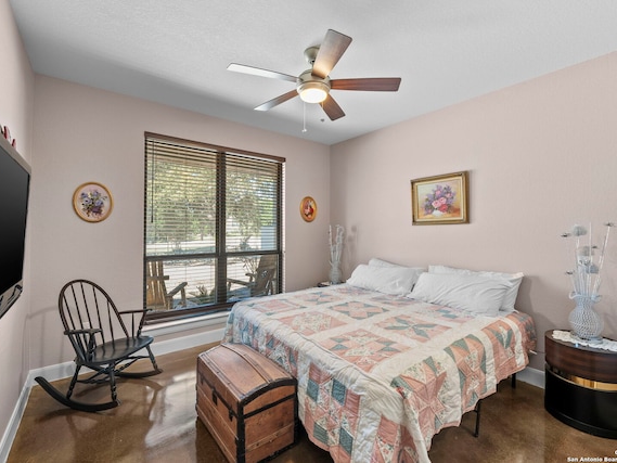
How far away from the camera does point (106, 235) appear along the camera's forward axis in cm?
295

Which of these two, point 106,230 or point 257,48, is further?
point 106,230

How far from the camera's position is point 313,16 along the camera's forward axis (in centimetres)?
191

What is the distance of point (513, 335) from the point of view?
228 cm

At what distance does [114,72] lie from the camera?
8.51ft

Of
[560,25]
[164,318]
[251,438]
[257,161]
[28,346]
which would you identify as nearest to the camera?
[251,438]

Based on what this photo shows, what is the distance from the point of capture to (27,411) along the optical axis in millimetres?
2221

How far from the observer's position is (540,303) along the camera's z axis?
257 centimetres

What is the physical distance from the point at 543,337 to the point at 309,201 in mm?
3148

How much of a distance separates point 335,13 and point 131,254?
2854 millimetres

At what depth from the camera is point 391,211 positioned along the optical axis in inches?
151

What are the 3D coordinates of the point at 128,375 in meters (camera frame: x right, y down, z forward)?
(-1.61, 1.29, 2.67)

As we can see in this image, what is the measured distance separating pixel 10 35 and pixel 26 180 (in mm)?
1066

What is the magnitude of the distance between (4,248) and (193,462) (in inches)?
58.8

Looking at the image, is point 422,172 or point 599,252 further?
point 422,172

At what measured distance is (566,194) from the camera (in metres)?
2.45

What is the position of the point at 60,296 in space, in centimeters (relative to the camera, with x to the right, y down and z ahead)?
(-206, 54, 248)

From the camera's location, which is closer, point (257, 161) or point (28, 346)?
point (28, 346)

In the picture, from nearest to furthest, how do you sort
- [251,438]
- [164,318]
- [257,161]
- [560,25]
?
[251,438], [560,25], [164,318], [257,161]

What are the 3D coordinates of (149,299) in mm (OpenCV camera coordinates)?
(-1759, 756, 3284)

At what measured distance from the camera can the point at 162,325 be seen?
3.23m

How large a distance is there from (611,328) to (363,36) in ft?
9.49

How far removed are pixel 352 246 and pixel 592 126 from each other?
2.83 m
